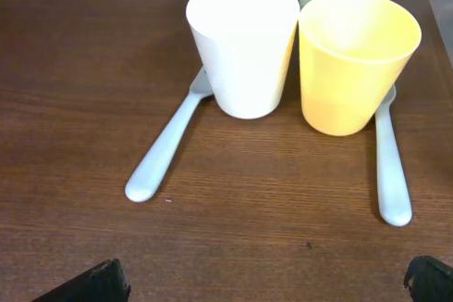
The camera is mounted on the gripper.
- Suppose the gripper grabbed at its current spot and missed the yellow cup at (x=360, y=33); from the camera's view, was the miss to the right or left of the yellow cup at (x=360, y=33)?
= left
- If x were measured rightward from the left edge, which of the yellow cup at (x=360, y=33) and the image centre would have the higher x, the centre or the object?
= the object
